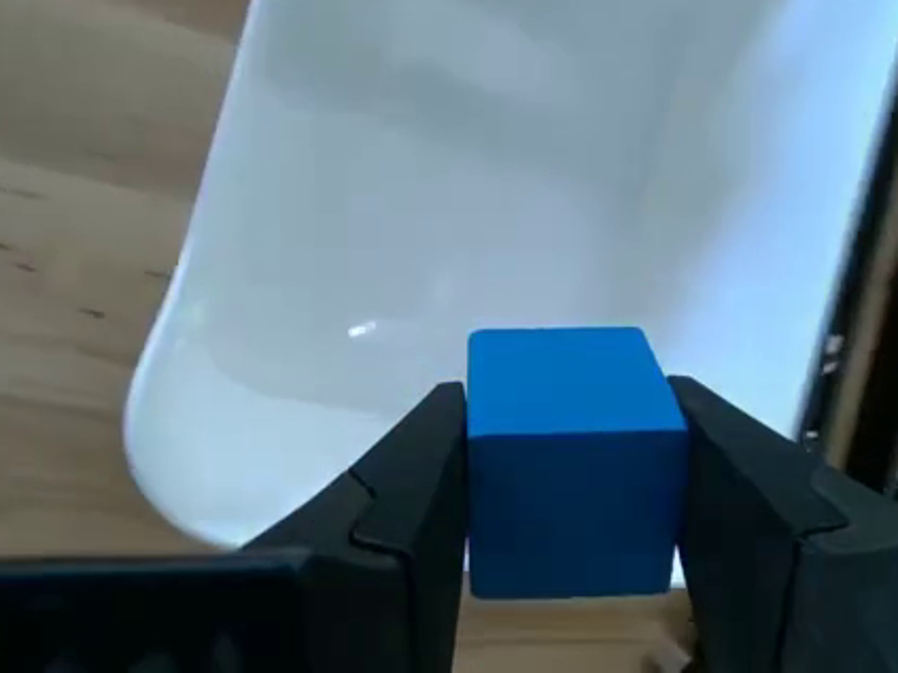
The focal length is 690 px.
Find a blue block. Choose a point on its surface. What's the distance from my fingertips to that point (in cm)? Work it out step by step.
Where the fingertips would meet: pixel (564, 410), depth ~ 10.9 cm
Blue block: pixel (576, 427), depth ~ 8.9 cm
Ahead = object depth - fingertip depth = 8.9 - 10.9 = -2.0 cm
Right of the fingertips ~ 0.0 cm
Down from the fingertips ~ -0.1 cm
Straight-line distance = sqrt(ahead**2 + right**2 + down**2) = sqrt((-2.0)**2 + 0.0**2 + (-0.1)**2) = 2.0 cm
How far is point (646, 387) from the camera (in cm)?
9.7
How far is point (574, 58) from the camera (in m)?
0.217
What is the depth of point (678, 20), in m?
0.229
